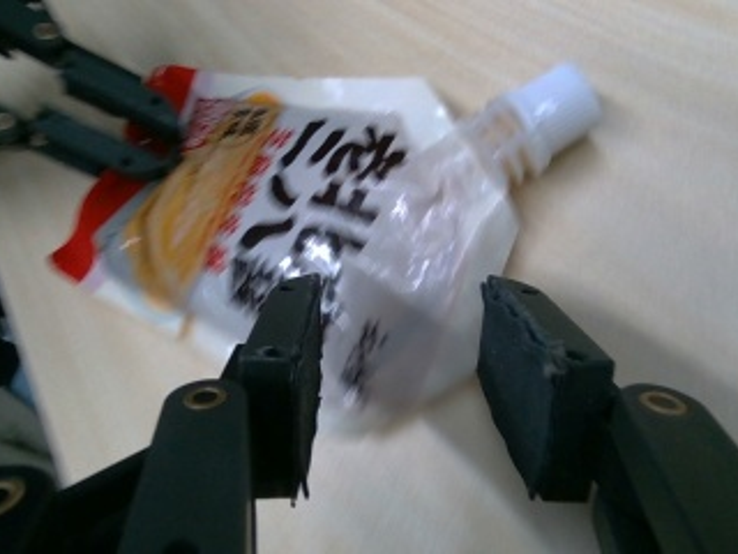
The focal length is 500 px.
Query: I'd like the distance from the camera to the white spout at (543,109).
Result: 11.0 cm
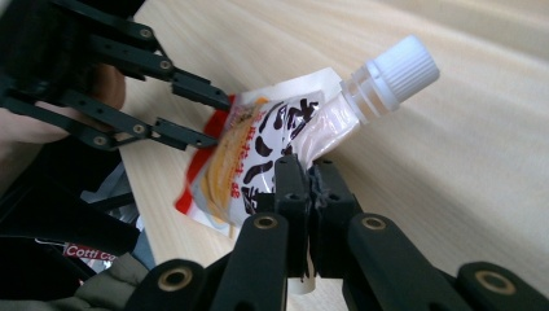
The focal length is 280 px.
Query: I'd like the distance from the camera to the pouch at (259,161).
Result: 13.4 cm
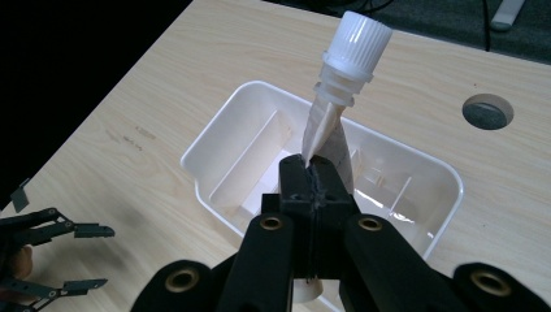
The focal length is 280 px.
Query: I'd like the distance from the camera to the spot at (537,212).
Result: 26.6 cm
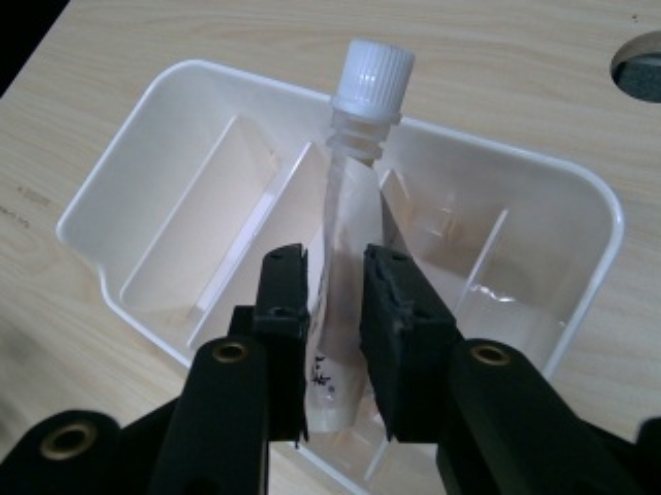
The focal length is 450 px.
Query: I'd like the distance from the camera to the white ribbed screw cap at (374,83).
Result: 9.1 cm
